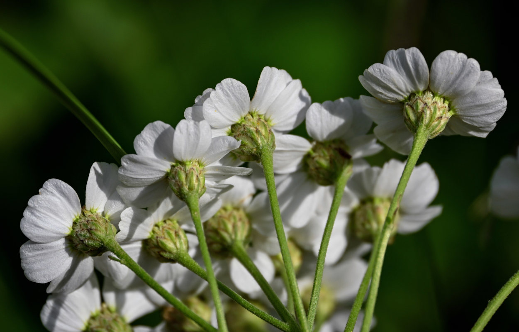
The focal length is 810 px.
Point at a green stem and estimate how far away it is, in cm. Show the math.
Location: (325, 241)
Endpoints: (310, 328), (347, 163)
Span in pixels = sqrt((347 - 310)^2 + (328 - 163)^2) = 169 px
Physical span ≈ 1.7 cm
Distance from the camera = focal length * physical span / span in pixels = 810 * 1.7 / 169 = 8.1 cm
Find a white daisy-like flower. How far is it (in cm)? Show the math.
Location: (433, 93)
Endpoints: (361, 96), (506, 100)
Span in pixels = sqrt((506 - 361)^2 + (100 - 96)^2) = 145 px
Physical span ≈ 1.5 cm
Distance from the camera = focal length * physical span / span in pixels = 810 * 1.5 / 145 = 8.4 cm
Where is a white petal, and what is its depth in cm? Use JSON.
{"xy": [47, 218], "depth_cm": 7.8}
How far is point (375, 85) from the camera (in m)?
0.08
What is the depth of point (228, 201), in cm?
9.4
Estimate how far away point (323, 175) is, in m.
0.09
